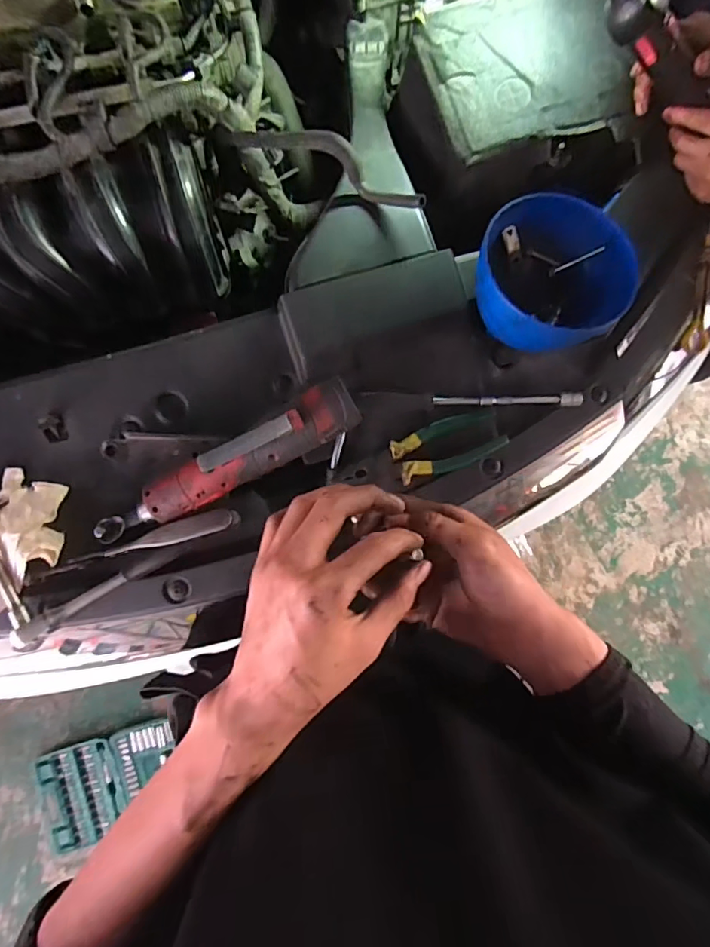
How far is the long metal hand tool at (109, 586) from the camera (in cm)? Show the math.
Edges: (17, 639), (183, 548)
Real size across the line of sight: about 18.5 cm
Size in the image = sqrt((183 - 17)^2 + (639 - 548)^2) = 189 px
Focal length: about 490 px
Distance from the camera = focal length * real size / size in the image = 490 * 18.5 / 189 = 48.0 cm
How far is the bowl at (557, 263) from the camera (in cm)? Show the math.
Edges: (475, 273), (639, 273)
Real size across the line of sight: about 16.4 cm
Size in the image = 639 - 475 = 164 px
Distance from the camera = focal length * real size / size in the image = 490 * 16.4 / 164 = 49.0 cm
